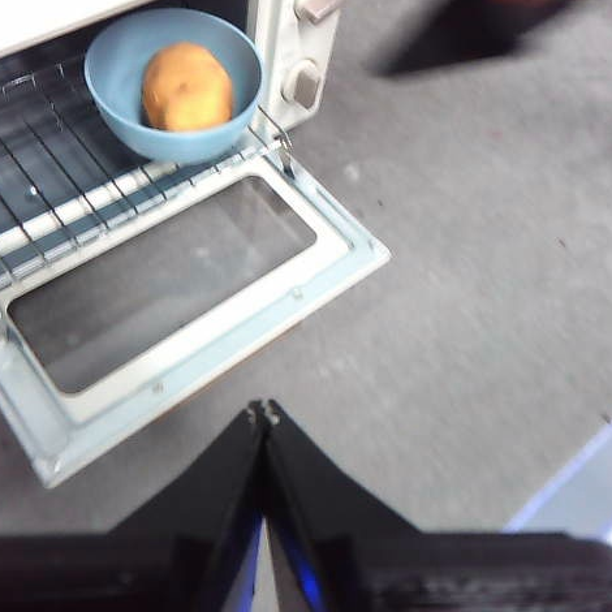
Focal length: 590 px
Which vertical adjustment, up or down in the camera picture, aims the jaws straight at the blue bowl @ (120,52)?
Answer: up
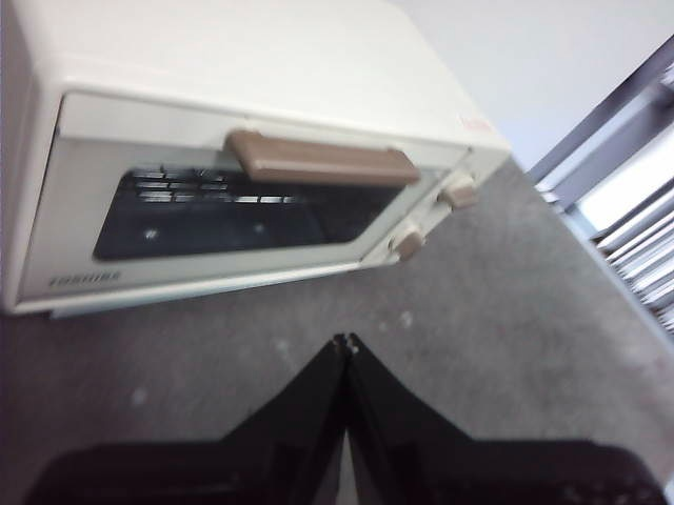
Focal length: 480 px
Which vertical adjustment, up or down in the camera picture, aims the jaws straight at the cream-white Toshiba oven?
Answer: up
